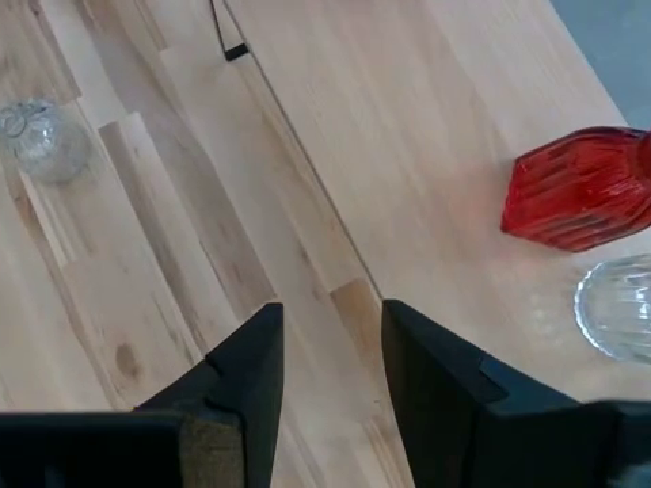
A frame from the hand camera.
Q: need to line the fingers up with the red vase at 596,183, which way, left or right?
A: Right, judging by the image.
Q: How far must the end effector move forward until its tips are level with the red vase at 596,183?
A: Approx. 4.6 in.
